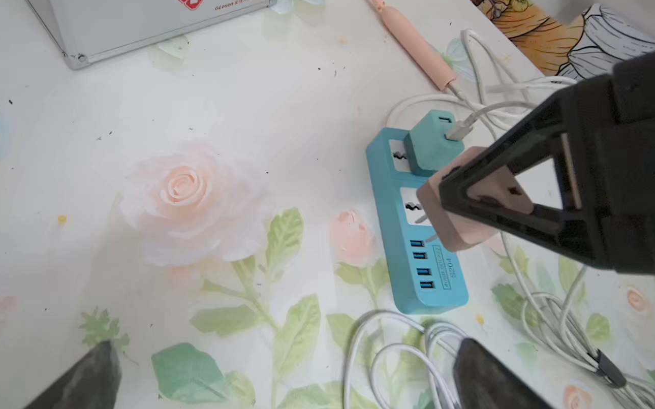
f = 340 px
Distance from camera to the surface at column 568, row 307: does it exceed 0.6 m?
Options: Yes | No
No

